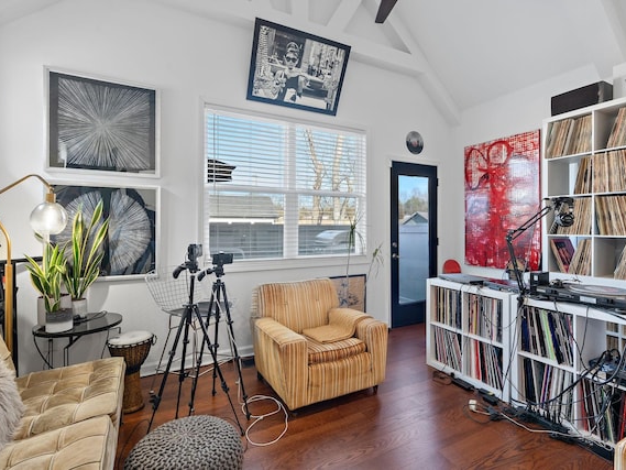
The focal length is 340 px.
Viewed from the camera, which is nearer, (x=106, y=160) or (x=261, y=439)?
(x=261, y=439)

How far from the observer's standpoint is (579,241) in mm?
2887

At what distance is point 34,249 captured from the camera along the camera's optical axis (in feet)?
8.91

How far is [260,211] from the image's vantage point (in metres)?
3.59

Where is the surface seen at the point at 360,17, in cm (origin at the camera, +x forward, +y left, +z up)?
(400, -57, 259)

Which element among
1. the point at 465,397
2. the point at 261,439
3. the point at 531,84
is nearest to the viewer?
the point at 261,439

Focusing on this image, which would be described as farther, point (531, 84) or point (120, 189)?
point (531, 84)

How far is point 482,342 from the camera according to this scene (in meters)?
2.69

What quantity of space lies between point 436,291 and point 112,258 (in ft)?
9.39

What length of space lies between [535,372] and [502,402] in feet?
1.13

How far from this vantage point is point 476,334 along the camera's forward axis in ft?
8.92

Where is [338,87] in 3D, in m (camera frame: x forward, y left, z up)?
(3.83, -0.29, 1.67)

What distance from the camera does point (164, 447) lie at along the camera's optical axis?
1480mm

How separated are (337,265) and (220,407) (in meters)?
2.01

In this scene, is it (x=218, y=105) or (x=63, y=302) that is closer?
(x=63, y=302)

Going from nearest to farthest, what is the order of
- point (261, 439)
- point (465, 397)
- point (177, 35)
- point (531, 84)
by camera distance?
point (261, 439) < point (465, 397) < point (177, 35) < point (531, 84)

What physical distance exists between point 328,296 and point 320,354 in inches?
32.0

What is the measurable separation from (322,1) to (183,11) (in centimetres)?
153

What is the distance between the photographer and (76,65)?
2.80 metres

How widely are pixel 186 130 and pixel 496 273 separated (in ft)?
12.8

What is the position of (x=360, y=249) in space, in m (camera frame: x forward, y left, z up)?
(4.16, -0.59, -0.18)

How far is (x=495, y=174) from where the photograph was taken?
13.6 feet

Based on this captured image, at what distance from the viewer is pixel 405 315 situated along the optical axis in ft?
14.8
